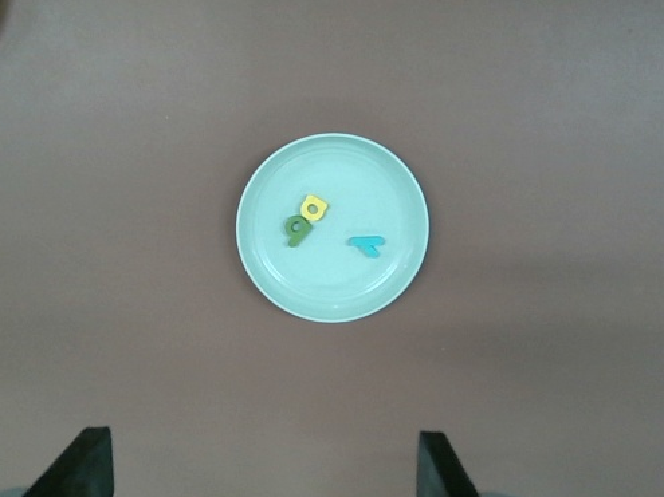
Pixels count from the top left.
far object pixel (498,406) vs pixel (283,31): Pixel (498,406).
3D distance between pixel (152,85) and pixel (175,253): 0.180 m.
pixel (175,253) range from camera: 0.565 m.
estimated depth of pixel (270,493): 0.634 m.
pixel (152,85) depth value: 0.526 m.
